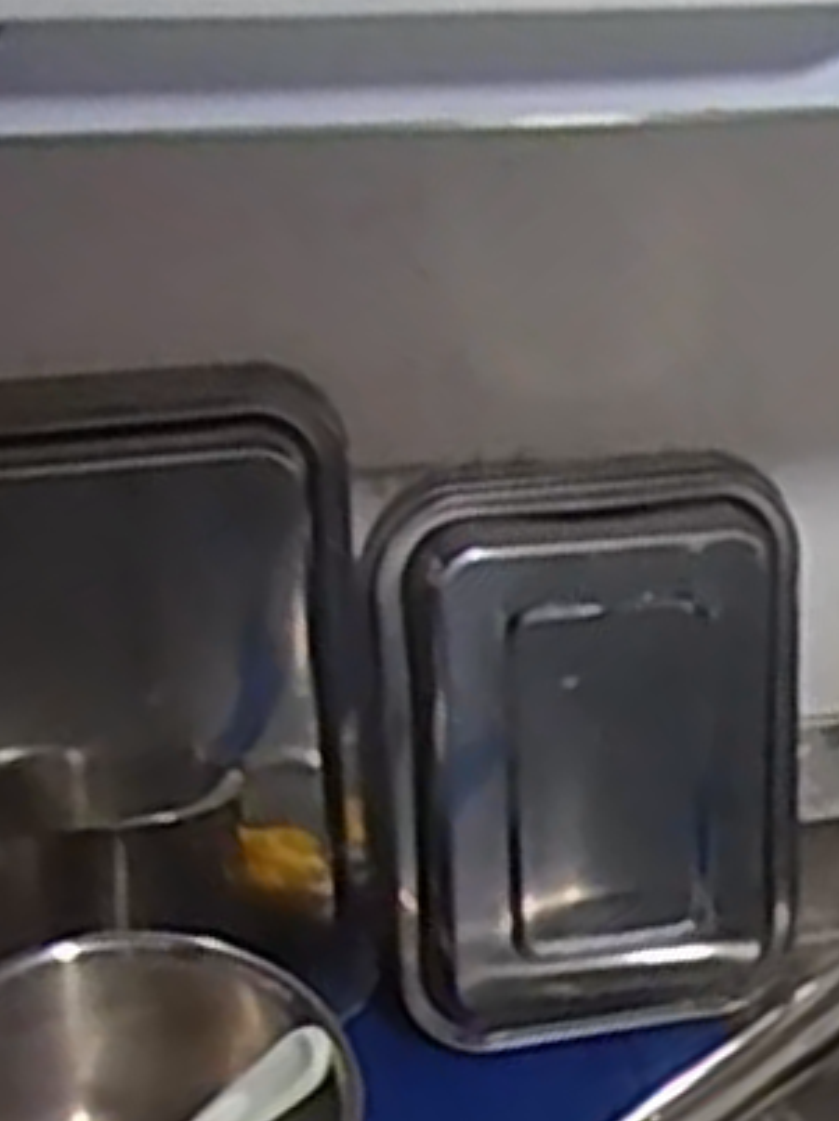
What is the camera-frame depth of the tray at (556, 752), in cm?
90.6
